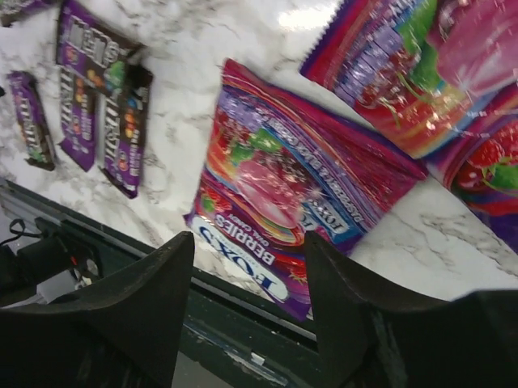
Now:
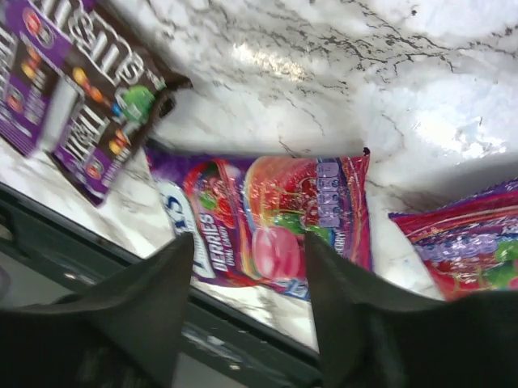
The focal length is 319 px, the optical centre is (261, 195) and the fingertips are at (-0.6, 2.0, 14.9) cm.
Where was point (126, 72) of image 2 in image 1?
[110, 56]
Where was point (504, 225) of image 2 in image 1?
[387, 4]
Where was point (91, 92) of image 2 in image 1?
[96, 81]
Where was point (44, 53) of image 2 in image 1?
[78, 71]
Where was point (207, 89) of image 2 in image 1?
[164, 51]
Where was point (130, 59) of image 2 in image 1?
[111, 46]
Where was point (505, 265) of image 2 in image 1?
[423, 53]
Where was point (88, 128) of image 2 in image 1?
[111, 124]
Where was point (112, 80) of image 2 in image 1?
[104, 66]
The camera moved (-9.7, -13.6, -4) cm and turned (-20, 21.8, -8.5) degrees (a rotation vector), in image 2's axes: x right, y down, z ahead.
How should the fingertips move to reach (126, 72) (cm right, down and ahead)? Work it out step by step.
In image 1: (110, 56)
Lens distortion: small
With the camera's turn undone = (110, 56) rotated by (20, -21.8, 8.5) degrees = (-132, -267)
Parallax in y = -267 - 72 = -339 px
Pixels from centre = -267 - 195 = -462 px
Depth = (focal length * move down - pixels from centre * move ahead) / parallax = (319 * (-13.6) - (-462) * (-4)) / (-339) = (-4338.4 - 1848) / (-339) = -6186.4 / (-339) = 18.2 cm
Right of the camera ≈ -7.8 cm
Down from the camera ≈ -7.2 cm
Offset = (right, down, depth) - fingertips = (-7.8, -7.2, 18.2) - (-0.6, 2.0, 14.9) = (-7.2, -9.2, 3.3) cm
Between the fingers? no
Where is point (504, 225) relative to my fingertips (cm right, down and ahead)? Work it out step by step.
In image 1: (387, 4)
Lens distortion: small
With the camera's turn undone = (387, 4) rotated by (20, -21.8, 8.5) degrees = (318, -142)
Parallax in y = -142 - 225 = -367 px
Pixels from centre = -142 - 195 = -337 px
Depth = (focal length * move down - pixels from centre * move ahead) / parallax = (319 * (-13.6) - (-337) * (-4)) / (-367) = (-4338.4 - 1348) / (-367) = -5686.4 / (-367) = 15.5 cm
Right of the camera ≈ 12.0 cm
Down from the camera ≈ 1.5 cm
Offset = (right, down, depth) - fingertips = (12.0, 1.5, 15.5) - (-0.6, 2.0, 14.9) = (12.6, -0.5, 0.6) cm
Between the fingers? no
